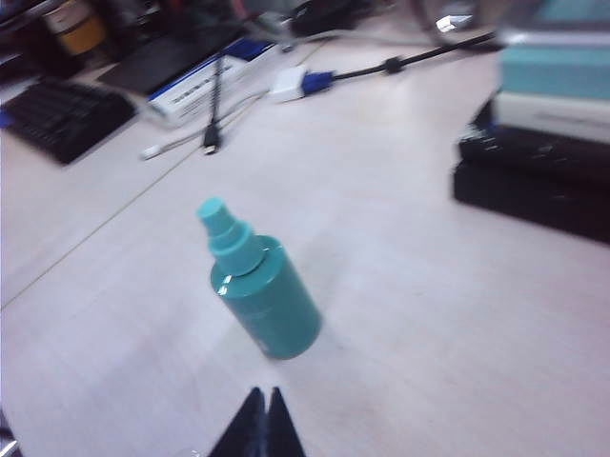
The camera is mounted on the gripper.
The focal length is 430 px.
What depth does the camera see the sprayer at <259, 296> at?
239 mm

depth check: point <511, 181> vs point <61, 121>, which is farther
point <61, 121>

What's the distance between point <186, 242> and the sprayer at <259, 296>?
188 mm

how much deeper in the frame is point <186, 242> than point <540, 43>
144 mm

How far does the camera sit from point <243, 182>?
443 mm

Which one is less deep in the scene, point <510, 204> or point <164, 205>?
point <510, 204>

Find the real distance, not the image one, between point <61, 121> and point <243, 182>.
389 mm

